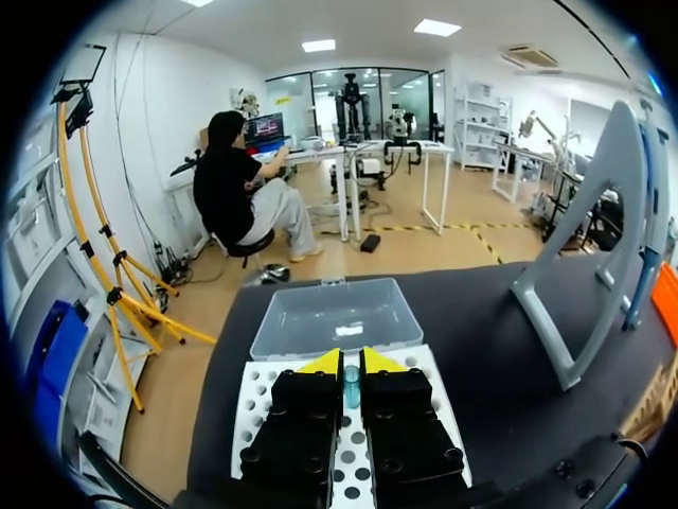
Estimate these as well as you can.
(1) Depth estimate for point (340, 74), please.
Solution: about 3.85 metres
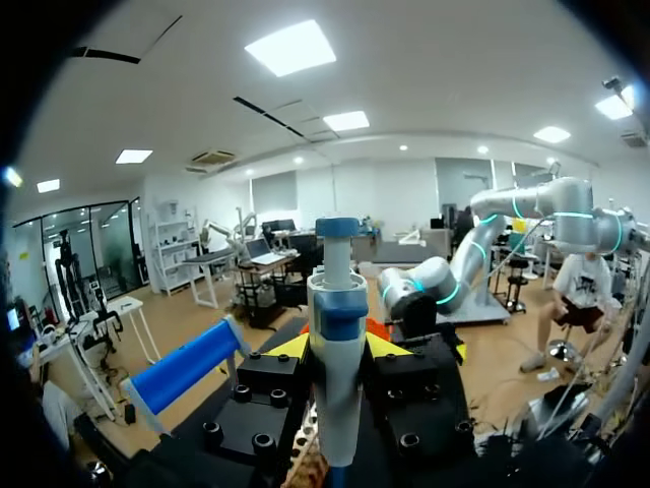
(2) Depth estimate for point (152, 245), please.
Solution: about 3.30 metres
